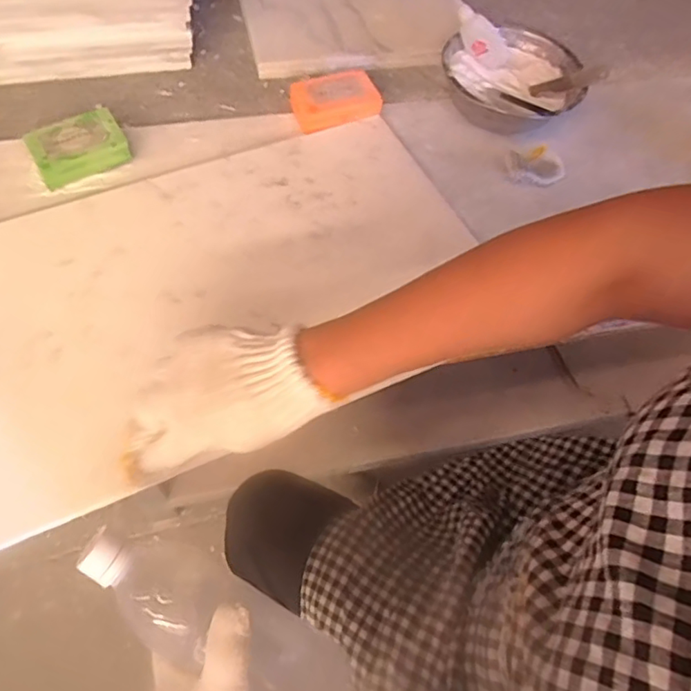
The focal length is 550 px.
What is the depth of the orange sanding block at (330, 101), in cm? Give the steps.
Edge pixels: (291, 110), (377, 87)
True size ≈ 10.1 cm
Size in pixels = √((377 − 291)² + (110 − 87)²) = 89 px
Depth = focal length × true size ÷ size in pixels = 550 × 10.1 ÷ 89 = 62.4 cm
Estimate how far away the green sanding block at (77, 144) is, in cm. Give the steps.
Edge pixels: (34, 164), (123, 131)
True size ≈ 9.9 cm
Size in pixels = √((123 − 34)² + (164 − 131)²) = 95 px
Depth = focal length × true size ÷ size in pixels = 550 × 9.9 ÷ 95 = 57.3 cm
